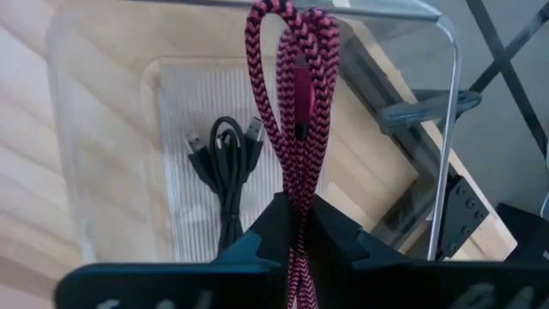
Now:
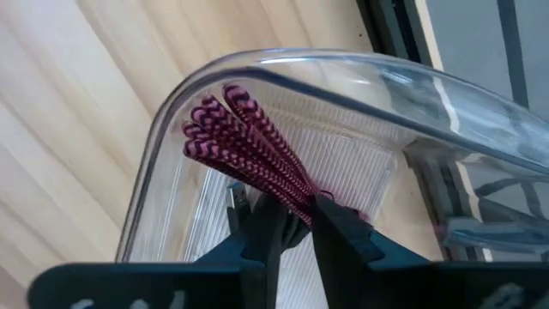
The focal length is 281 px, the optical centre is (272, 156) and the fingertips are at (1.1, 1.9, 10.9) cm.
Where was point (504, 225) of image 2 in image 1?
[433, 99]
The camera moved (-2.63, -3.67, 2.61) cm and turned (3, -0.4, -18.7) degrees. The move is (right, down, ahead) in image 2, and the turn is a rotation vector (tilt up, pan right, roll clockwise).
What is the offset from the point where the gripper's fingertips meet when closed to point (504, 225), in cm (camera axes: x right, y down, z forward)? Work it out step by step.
In image 1: (433, 99)
Lens distortion: small
Without the rotation = (433, 99) rotated by (-3, 0.4, 18.7) degrees = (442, 168)
Shift in x = 442 − 504 = -62 px
Pixels from centre = 442 − 272 = 170 px
Depth = (focal length × move right − pixels from centre × move ahead) / shift = (281 × (-2.63) − 170 × 2.61) / (-62) = (-739.03 − 443.7) / (-62) = -1182.73 / (-62) = 19.1 cm
Right of the camera ≈ 16.1 cm
Down from the camera ≈ 4.7 cm
Offset = (right, down, depth) − fingertips = (16.1, 4.7, 19.1) − (1.1, 1.9, 10.9) = (15.0, 2.8, 8.2) cm
Between the fingers? no
